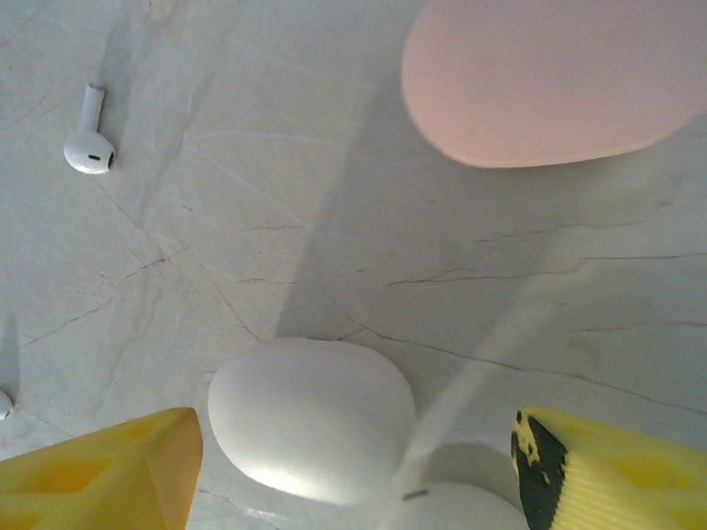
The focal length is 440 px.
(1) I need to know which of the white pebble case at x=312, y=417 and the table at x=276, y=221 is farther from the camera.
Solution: The table, it's more distant.
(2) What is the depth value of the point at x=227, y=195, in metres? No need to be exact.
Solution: Around 0.14 m.
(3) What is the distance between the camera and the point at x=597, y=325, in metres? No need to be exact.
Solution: The point at x=597, y=325 sits about 0.10 m away.
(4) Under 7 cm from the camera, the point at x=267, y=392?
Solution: no
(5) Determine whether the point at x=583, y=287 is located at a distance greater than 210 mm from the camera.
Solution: no
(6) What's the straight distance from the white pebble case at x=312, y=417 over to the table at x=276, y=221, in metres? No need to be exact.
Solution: Roughly 0.06 m.
